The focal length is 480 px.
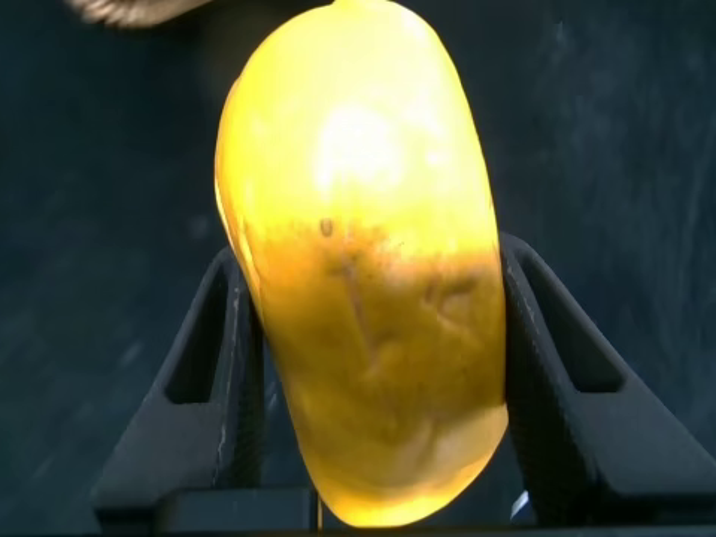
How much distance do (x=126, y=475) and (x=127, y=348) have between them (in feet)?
0.352

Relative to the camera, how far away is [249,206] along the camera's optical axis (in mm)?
79

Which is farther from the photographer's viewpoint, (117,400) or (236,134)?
(117,400)

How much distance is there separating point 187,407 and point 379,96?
0.189 ft

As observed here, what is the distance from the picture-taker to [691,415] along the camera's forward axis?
0.307 metres

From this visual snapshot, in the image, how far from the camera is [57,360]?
0.494ft

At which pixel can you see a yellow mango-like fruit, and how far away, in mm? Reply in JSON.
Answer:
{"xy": [357, 255], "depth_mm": 76}

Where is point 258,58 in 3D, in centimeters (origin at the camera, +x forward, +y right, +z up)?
(8.2, -1.7, 3.6)

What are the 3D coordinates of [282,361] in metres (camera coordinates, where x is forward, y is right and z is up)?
(0.089, -0.014, -0.017)

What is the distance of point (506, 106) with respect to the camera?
0.831 ft

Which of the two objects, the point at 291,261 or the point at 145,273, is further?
the point at 145,273

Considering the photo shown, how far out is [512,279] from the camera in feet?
0.309

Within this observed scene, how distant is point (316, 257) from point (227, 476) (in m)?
0.035

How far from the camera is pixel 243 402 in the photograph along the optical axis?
79 millimetres

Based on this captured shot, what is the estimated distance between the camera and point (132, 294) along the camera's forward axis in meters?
0.163

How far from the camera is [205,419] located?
0.237 feet

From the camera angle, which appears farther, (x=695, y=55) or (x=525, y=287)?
(x=695, y=55)
